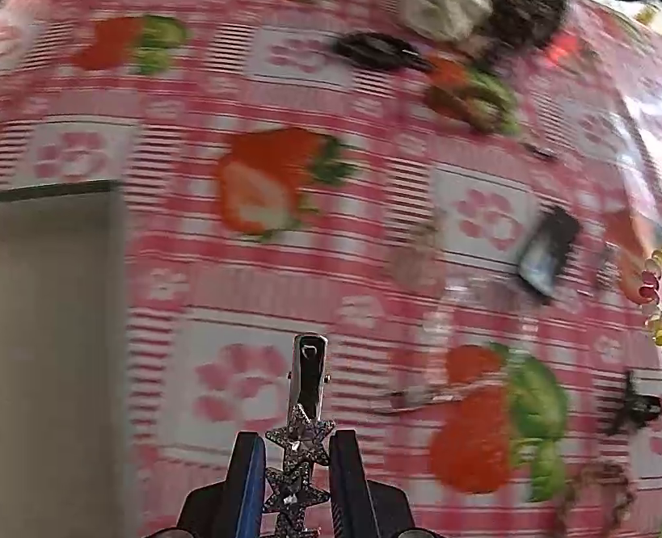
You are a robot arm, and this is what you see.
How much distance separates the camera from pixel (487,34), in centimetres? 39.4cm
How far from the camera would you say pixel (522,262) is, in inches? 11.0in
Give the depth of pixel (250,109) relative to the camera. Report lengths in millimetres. 306mm
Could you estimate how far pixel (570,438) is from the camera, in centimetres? 23.4cm
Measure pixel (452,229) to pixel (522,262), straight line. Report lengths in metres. 0.046m
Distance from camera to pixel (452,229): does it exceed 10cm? Yes
